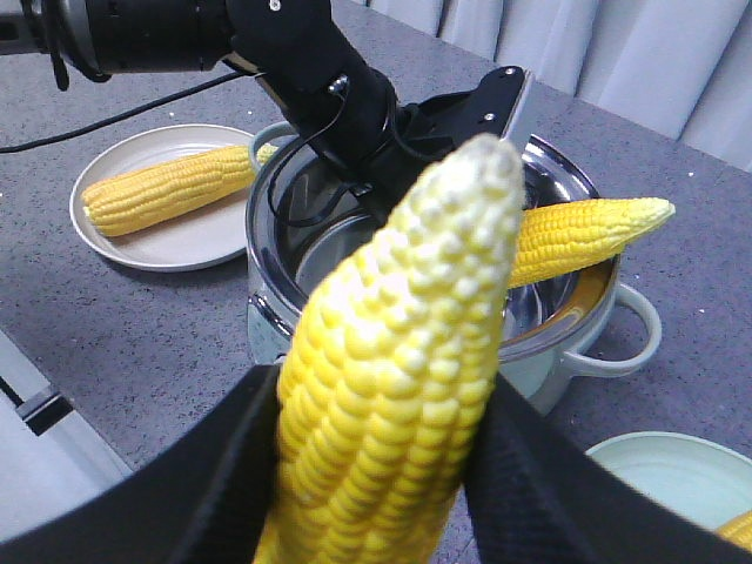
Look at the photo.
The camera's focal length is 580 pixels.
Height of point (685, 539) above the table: 32.0 centimeters
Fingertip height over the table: 27.7 centimeters
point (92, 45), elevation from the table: 24.0 centimeters
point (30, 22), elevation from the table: 24.9 centimeters
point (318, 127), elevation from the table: 19.8 centimeters
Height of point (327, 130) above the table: 19.9 centimeters
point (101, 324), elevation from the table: 0.0 centimeters
